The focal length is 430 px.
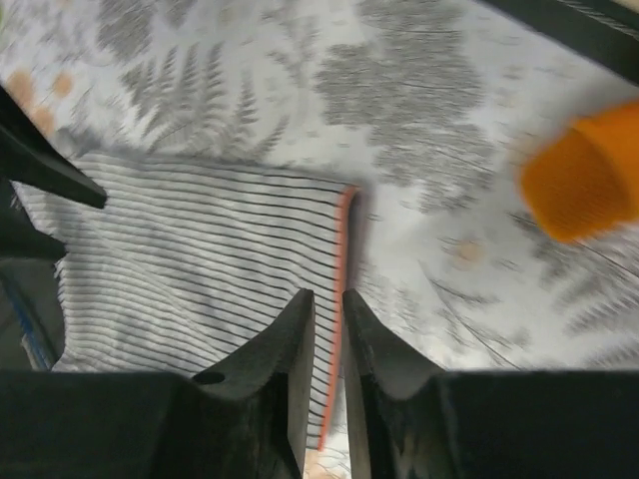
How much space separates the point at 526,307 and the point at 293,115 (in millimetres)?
170

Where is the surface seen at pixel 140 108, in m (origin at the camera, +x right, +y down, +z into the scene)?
(-0.129, -0.095, 0.314)

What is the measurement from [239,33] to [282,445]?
266 millimetres

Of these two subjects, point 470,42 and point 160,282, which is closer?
point 470,42

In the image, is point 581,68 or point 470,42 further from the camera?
point 470,42

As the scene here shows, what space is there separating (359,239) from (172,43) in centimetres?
19.1

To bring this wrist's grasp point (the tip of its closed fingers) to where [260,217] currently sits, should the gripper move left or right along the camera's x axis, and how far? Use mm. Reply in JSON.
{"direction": "left", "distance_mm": 40}

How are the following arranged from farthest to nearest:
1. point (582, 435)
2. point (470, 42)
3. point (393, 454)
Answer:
point (470, 42) → point (393, 454) → point (582, 435)

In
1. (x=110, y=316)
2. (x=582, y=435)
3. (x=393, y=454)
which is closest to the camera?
(x=582, y=435)

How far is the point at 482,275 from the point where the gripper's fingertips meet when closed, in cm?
10.9

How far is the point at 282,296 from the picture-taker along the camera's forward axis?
271mm

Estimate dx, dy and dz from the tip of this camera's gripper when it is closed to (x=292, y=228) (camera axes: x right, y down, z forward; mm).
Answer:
(-19, -27, 117)

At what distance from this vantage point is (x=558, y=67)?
0.20 meters

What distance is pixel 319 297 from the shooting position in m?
0.26

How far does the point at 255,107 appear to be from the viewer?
274mm

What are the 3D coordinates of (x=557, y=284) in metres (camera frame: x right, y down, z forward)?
(0.117, 0.022, 0.207)

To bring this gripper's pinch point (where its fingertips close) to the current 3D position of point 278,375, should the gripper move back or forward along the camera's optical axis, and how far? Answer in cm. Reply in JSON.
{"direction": "back", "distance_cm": 7.2}

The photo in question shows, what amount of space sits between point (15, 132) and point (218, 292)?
0.15 metres

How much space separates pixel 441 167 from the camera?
228 millimetres

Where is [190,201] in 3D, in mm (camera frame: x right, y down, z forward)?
(-88, -26, 296)

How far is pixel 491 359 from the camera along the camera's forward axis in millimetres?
221

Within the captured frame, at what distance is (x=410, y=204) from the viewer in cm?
23.6

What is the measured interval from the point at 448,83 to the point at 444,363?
14.9 cm

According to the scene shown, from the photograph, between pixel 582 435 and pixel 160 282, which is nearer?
pixel 582 435

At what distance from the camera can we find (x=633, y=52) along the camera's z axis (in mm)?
167

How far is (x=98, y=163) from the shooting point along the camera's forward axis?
334 millimetres

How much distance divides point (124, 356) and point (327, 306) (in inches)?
7.00
